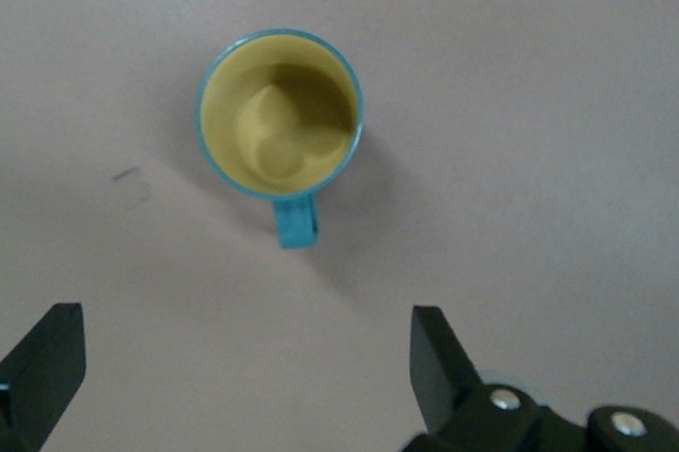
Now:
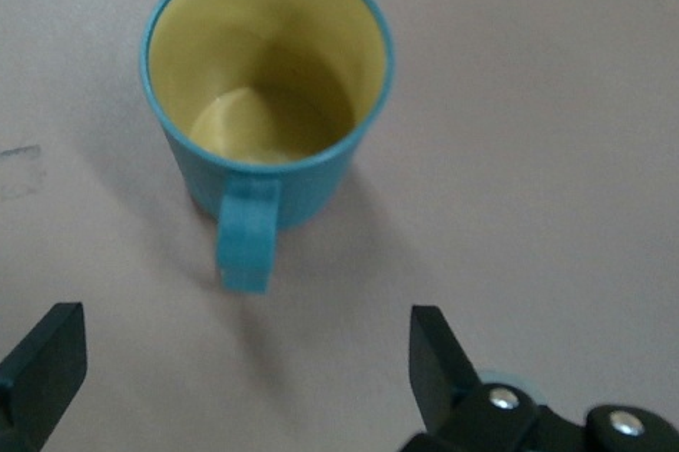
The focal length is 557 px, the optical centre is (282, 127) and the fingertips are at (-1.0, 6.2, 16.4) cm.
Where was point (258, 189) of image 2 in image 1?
[294, 203]
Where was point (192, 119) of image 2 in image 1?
[237, 122]
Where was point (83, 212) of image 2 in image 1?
[183, 205]
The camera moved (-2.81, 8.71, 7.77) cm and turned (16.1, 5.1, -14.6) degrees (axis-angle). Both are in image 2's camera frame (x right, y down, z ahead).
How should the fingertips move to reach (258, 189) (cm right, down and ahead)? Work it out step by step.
In image 1: (294, 203)
Lens distortion: small
Without the rotation = (294, 203) rotated by (-16.1, -5.1, 14.6) degrees = (201, 366)
Parallax in y = 366 - 189 = 177 px
Pixels from centre = 366 - 127 = 239 px
Depth = (focal length * move down - pixels from centre * move ahead) / parallax = (557 * 8.71 - 239 * 7.77) / 177 = (4851.47 - 1857.03) / 177 = 2994.44 / 177 = 16.9 cm
Right of the camera = (x - centre x) * depth / focal length = (258 - 282) * 16.9 / 557 = -0.7 cm
Down from the camera = (y - centre y) * depth / focal length = (189 - 127) * 16.9 / 557 = 1.9 cm
From the fingertips = (right, down, depth) - fingertips = (-0.7, 1.9, 16.9) - (-1.0, 6.2, 16.4) = (0.3, -4.3, 0.5) cm
Would the fingertips close on that exact spot? no
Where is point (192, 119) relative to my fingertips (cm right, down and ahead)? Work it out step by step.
In image 1: (237, 122)
Lens distortion: small
Without the rotation = (237, 122) rotated by (-16.1, -5.1, 14.6) degrees = (167, 263)
Parallax in y = 263 - 119 = 144 px
Pixels from centre = 263 - 127 = 136 px
Depth = (focal length * move down - pixels from centre * move ahead) / parallax = (557 * 8.71 - 136 * 7.77) / 144 = (4851.47 - 1056.72) / 144 = 3794.75 / 144 = 26.4 cm
Right of the camera = (x - centre x) * depth / focal length = (192 - 282) * 26.4 / 557 = -4.3 cm
Down from the camera = (y - centre y) * depth / focal length = (119 - 127) * 26.4 / 557 = -0.4 cm
From the fingertips = (right, down, depth) - fingertips = (-4.3, -0.4, 26.4) - (-1.0, 6.2, 16.4) = (-3.3, -6.6, 10.0) cm
Would the fingertips close on that exact spot? no
